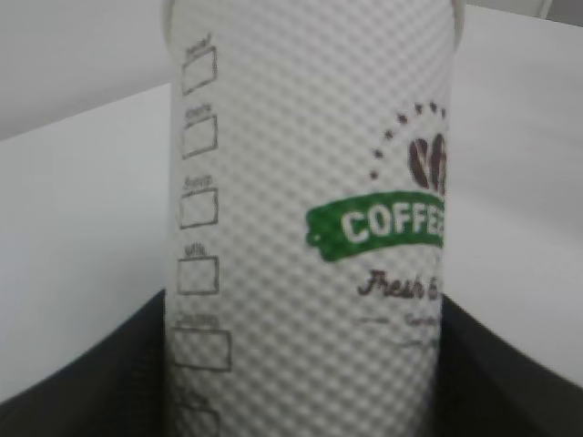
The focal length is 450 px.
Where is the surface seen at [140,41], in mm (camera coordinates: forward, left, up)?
(330, 110, 119)

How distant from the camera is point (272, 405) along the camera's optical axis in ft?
0.24

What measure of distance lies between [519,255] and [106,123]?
0.811 feet

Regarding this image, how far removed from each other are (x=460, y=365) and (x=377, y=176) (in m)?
0.04

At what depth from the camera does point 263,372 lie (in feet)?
0.24

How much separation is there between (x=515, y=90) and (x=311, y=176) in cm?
38.0

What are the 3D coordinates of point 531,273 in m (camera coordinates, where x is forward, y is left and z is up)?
(0.202, -0.107, -0.031)

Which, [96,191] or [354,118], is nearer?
[354,118]

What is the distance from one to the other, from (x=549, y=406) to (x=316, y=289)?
3.8 cm

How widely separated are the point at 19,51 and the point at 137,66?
3.39 inches

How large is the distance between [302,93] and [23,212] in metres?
0.18

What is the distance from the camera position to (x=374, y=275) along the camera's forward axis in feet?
0.25

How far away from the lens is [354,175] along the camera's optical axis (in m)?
0.07

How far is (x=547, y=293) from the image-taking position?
0.19m

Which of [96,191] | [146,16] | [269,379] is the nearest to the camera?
[269,379]

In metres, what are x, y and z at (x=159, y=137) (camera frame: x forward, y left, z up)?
(0.275, 0.081, 0.040)

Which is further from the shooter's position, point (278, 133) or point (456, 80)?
point (456, 80)

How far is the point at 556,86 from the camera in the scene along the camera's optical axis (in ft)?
1.34

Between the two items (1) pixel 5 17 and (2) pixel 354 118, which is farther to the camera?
(1) pixel 5 17

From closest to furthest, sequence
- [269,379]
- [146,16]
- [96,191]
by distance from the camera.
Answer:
[269,379], [96,191], [146,16]

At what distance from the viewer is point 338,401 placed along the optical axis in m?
0.07

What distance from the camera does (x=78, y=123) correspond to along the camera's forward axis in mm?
282

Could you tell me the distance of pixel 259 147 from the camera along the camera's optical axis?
0.248 feet
